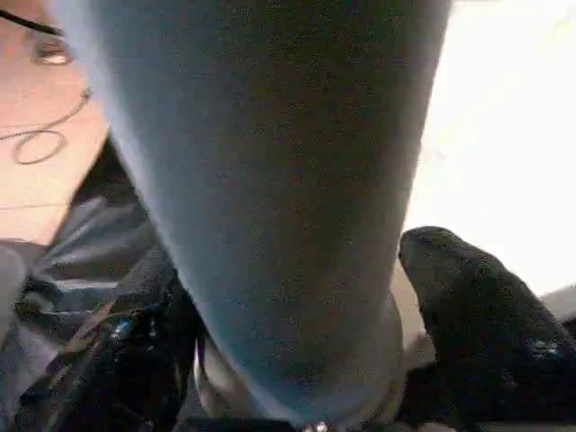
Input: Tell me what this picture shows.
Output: A blurry close-up shows a large grey rounded object between dark gripper fingers, with a bright white surface on the right and a pinkish tan floor with a thin cable on the left.
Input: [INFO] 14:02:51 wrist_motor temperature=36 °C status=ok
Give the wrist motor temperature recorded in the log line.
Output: 36 °C
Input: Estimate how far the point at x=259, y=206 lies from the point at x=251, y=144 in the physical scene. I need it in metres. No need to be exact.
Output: About 0.01 metres.
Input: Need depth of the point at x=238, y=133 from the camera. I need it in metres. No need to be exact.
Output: About 0.04 metres.
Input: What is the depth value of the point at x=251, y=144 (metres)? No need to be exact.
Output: About 0.04 metres.
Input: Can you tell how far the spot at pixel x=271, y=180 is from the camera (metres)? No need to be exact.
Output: About 0.05 metres.
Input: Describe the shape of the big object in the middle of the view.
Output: It looks like a long, rounded tube that appears to taper toward the bottom of the image.
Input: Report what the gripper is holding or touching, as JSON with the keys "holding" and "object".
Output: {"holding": true, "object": "large grey tube-like object"}
